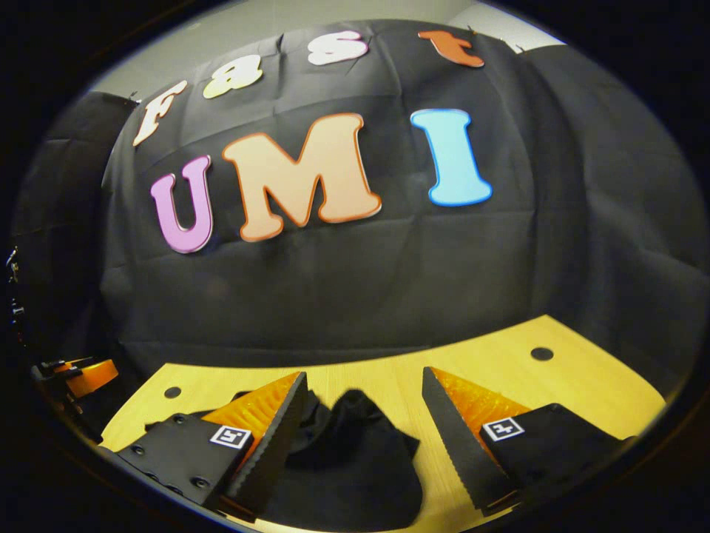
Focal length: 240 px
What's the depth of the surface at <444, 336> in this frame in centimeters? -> Approx. 58 cm.
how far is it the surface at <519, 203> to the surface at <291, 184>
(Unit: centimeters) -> Approx. 56 cm.
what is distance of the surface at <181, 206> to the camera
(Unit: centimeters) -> Approx. 57 cm.
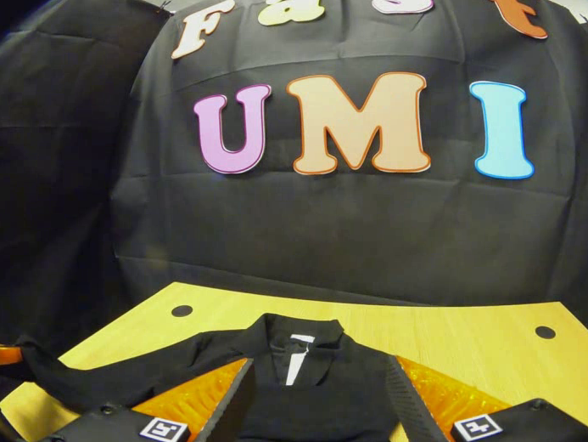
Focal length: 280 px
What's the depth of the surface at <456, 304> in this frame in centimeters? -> Approx. 63 cm.
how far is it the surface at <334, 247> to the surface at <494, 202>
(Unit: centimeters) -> Approx. 45 cm.
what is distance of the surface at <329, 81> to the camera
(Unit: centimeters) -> Approx. 67 cm.
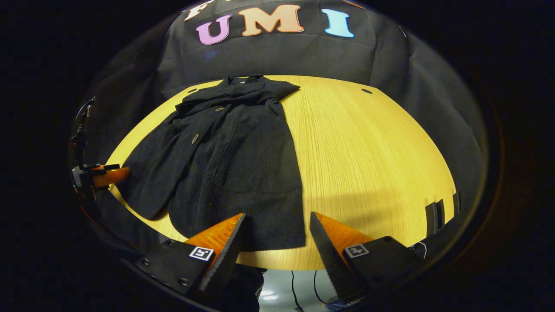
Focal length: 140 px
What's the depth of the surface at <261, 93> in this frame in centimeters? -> Approx. 31 cm.
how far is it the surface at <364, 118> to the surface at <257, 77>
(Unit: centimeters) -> Approx. 38 cm.
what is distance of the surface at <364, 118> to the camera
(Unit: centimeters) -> Approx. 29 cm.
